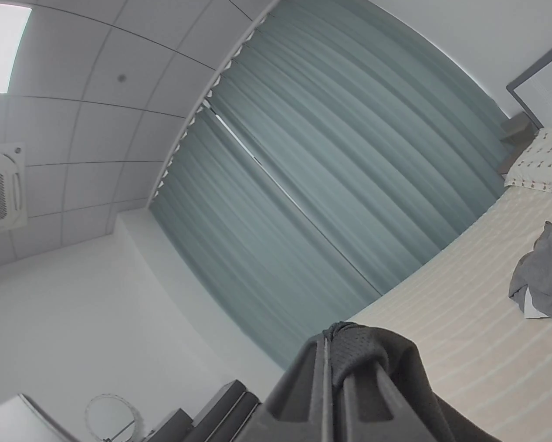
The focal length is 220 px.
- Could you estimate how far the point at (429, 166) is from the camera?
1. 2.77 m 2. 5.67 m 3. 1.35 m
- 3. 1.35 m
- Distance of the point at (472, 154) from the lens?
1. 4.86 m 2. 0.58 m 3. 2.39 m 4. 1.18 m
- 4. 1.18 m
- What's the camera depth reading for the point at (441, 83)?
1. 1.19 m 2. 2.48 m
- 1. 1.19 m
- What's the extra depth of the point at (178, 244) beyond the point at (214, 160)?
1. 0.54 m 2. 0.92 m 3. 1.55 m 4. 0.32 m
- 1. 0.54 m
